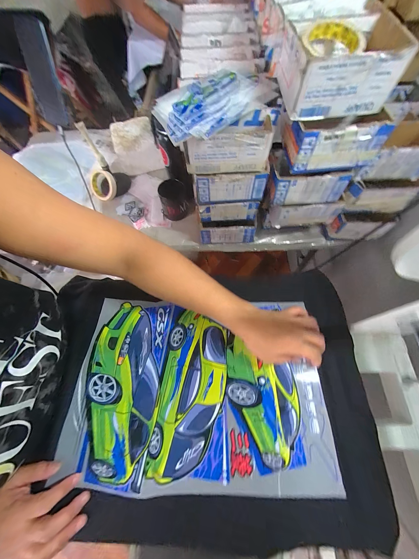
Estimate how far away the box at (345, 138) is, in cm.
37.2
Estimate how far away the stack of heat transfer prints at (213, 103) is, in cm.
36.8
